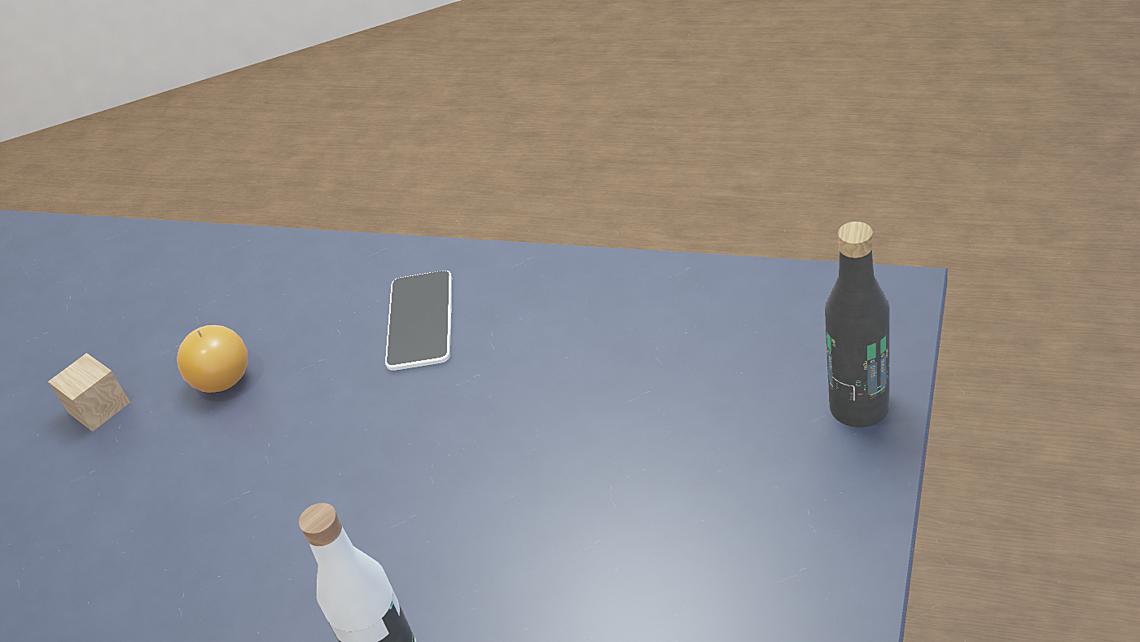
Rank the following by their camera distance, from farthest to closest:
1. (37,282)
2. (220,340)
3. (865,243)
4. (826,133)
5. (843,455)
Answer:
(826,133), (37,282), (220,340), (843,455), (865,243)

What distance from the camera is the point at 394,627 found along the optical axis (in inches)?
43.30

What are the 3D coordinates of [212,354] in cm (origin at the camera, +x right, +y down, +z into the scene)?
(-40.1, 3.8, 143.9)

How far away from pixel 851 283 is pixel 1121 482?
107.0 cm

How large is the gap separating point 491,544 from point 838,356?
1.258 feet

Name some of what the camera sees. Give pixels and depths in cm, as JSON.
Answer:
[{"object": "bottle", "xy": [857, 334], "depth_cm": 119.8}, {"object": "cube", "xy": [89, 392], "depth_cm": 145.2}]

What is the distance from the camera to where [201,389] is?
145.9 cm

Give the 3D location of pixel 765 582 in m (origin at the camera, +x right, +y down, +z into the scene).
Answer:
(0.178, 0.240, 1.176)

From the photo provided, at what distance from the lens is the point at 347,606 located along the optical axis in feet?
3.463

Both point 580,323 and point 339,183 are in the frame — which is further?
point 339,183

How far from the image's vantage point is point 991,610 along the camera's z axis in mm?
1888

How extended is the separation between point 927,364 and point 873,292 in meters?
0.190

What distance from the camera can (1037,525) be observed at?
1.980 metres

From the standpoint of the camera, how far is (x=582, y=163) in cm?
285.1

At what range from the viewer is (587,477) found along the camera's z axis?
4.268 feet

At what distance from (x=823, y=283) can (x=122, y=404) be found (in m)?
0.818

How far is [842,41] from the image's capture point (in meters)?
3.023

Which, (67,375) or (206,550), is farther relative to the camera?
(67,375)
